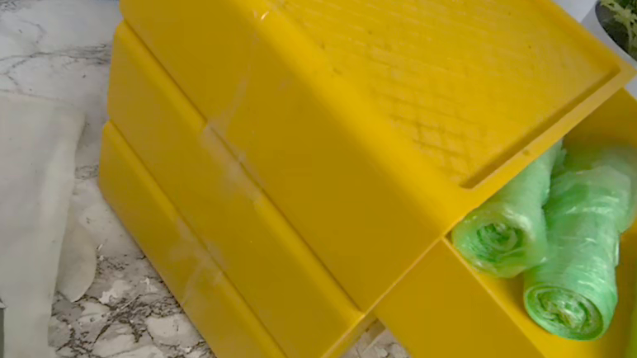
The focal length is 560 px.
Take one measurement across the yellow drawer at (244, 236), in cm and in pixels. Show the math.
Actual span ~ 19.9 cm
Opposite edges: (110, 73), (340, 353)
Span in the image = sqrt((340 - 110)**2 + (353 - 73)**2) = 362 px
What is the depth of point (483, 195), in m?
0.20
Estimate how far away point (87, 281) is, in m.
0.38
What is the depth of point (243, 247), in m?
0.29
